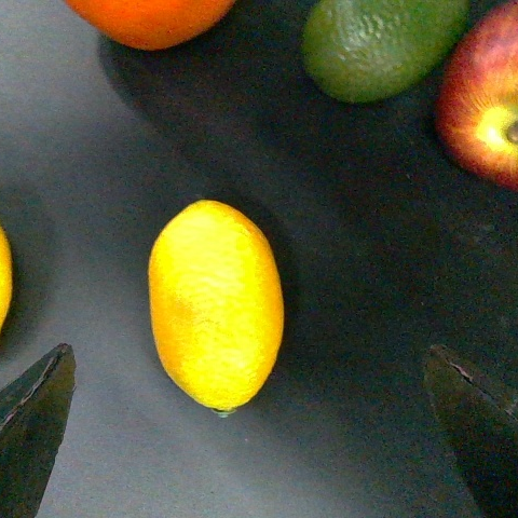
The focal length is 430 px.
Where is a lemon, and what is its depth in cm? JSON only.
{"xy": [217, 305], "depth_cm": 15.2}
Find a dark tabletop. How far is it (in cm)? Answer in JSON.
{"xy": [81, 162], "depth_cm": 21.5}
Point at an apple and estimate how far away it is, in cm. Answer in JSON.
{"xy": [502, 96], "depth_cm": 15.9}
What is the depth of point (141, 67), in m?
0.223
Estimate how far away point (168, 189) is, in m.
0.212
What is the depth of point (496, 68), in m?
0.157
